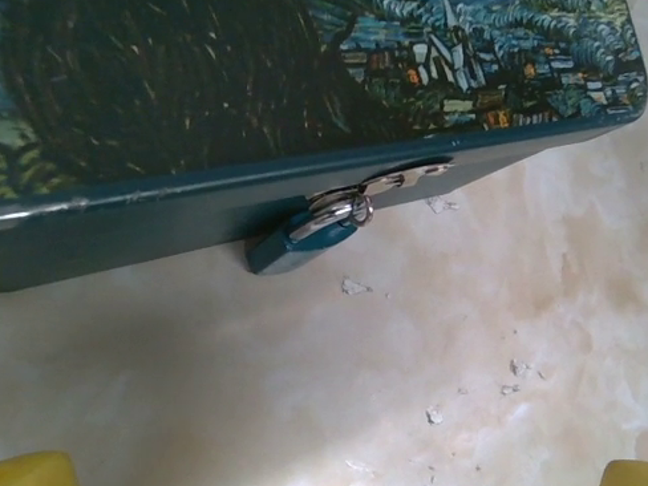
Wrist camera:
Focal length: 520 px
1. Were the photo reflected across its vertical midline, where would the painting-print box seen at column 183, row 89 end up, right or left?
right
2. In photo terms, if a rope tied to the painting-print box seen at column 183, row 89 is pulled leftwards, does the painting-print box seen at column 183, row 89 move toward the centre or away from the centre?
away from the centre
